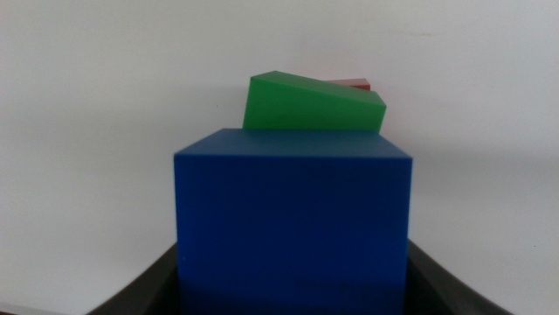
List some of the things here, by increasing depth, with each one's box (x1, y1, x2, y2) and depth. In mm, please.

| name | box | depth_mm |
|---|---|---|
| green block | [243, 72, 386, 132] | 143 |
| red block | [328, 78, 370, 90] | 219 |

